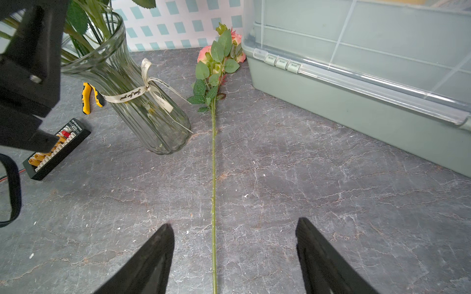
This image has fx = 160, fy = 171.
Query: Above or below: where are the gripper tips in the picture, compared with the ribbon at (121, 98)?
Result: Below.
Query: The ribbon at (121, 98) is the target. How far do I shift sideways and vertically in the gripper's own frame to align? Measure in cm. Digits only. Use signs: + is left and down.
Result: 15.6, -3.6
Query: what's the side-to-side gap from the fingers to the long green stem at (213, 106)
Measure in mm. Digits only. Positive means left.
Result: 45
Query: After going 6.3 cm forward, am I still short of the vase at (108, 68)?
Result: Yes.
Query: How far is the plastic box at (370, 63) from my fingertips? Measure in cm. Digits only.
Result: 25.8
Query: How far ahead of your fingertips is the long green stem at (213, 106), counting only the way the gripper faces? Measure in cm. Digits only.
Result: 30.7
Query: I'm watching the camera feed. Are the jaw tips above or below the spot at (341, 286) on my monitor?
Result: Above.
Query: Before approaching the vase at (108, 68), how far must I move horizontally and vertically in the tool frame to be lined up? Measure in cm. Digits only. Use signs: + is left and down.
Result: 14.9, -7.3
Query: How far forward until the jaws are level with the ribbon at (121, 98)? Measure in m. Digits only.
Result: 0.168
